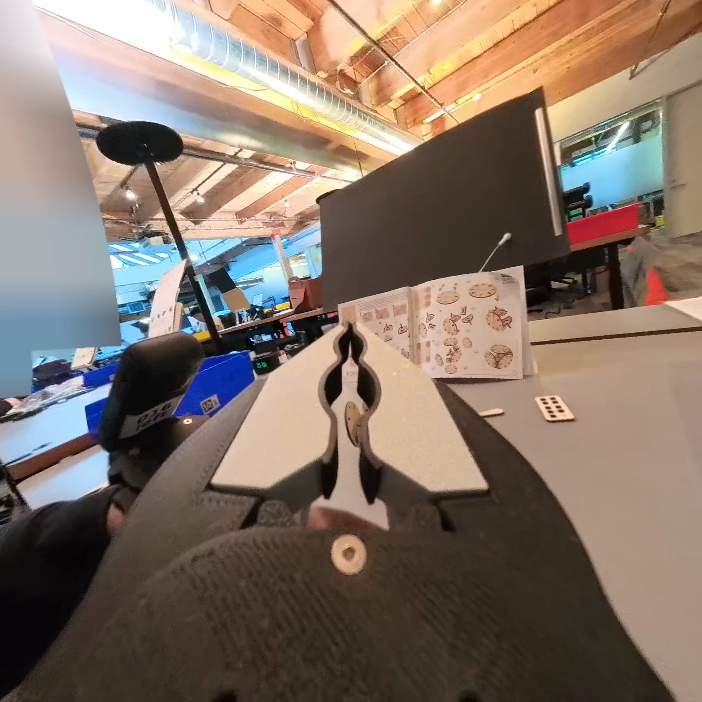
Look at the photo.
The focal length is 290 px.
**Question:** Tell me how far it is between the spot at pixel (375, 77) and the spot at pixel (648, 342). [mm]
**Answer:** 4965 mm

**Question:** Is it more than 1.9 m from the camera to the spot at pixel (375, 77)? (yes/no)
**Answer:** yes

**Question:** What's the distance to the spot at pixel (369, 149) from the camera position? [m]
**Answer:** 4.676 m

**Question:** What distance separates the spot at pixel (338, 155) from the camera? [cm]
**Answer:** 414.4 cm

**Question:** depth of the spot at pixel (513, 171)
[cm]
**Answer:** 47.9 cm

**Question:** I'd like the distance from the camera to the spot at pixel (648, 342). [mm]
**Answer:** 416 mm

